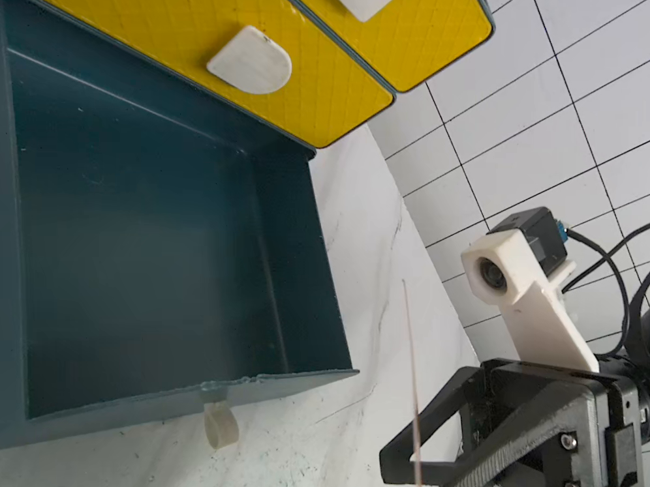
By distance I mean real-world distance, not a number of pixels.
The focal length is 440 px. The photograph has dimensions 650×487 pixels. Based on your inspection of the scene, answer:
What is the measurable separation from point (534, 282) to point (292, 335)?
0.19 metres

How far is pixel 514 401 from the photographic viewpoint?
21.6cm

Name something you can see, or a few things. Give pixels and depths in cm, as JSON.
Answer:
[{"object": "drawer", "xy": [145, 255], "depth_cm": 28.9}]

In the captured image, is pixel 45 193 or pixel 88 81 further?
pixel 88 81

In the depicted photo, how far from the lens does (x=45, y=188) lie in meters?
0.26

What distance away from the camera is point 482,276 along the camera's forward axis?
223 mm

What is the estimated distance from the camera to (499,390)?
0.23 m

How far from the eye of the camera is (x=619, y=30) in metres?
0.51

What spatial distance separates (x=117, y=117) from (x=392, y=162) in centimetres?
44.2

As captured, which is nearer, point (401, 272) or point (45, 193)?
point (45, 193)

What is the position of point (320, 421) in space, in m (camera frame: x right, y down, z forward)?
(-0.002, 0.135, 0.349)

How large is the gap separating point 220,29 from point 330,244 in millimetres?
250

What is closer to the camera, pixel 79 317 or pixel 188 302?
pixel 79 317

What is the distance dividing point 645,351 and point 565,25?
460 mm

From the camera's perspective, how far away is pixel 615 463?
0.561ft

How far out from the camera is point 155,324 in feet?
0.91

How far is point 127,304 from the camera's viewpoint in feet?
0.88

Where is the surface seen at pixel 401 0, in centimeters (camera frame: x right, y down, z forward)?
(4.2, -11.6, 23.7)
